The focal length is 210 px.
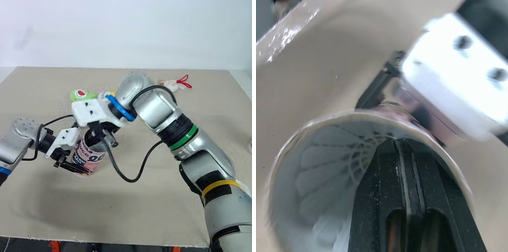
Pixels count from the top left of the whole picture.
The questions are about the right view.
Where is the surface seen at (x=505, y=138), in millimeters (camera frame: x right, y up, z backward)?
(64, -7, -106)

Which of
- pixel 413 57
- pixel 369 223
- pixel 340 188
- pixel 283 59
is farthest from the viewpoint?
pixel 283 59

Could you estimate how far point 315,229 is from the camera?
0.085 metres

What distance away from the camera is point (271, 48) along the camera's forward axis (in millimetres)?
228

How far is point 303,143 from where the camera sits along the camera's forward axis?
2.82 inches

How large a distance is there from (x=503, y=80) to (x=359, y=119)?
2.46 inches

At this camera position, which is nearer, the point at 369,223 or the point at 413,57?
the point at 369,223

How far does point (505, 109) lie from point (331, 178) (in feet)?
0.268

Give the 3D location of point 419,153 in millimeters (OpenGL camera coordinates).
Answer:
(14, -10, -76)

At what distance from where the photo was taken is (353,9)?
0.260m

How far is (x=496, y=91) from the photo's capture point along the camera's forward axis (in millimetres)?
81

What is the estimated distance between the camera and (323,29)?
246mm

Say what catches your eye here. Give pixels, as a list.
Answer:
- white shuttlecock (319, 168)

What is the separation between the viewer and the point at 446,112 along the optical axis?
0.270 feet

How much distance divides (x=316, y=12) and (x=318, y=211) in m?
0.243

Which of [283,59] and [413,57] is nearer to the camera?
[413,57]

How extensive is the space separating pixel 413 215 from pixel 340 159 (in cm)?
5.7

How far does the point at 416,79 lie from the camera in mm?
81
